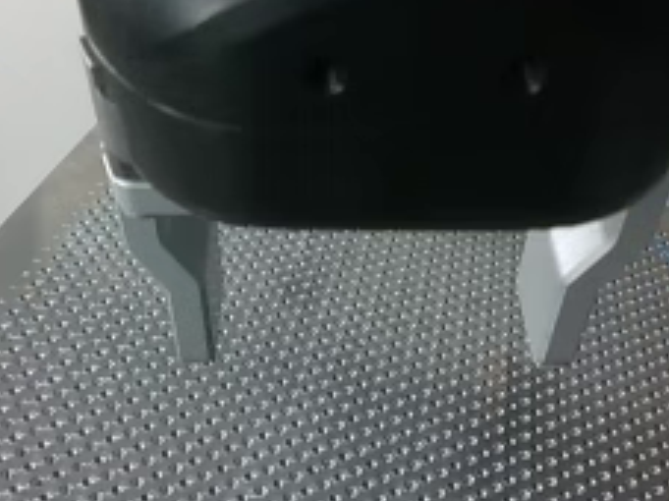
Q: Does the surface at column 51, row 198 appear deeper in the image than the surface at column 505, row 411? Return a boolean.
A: True
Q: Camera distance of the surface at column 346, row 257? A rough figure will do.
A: The surface at column 346, row 257 sits 0.84 m from the camera.
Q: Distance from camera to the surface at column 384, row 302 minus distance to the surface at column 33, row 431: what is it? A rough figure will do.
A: Seen from the camera, the surface at column 384, row 302 lies further off than the surface at column 33, row 431 by about 0.19 m.
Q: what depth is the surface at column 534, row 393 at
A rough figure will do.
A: The surface at column 534, row 393 lies at roughly 0.73 m from the camera.
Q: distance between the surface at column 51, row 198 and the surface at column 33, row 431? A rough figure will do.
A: A straight line from the surface at column 51, row 198 to the surface at column 33, row 431 would be 0.29 m long.
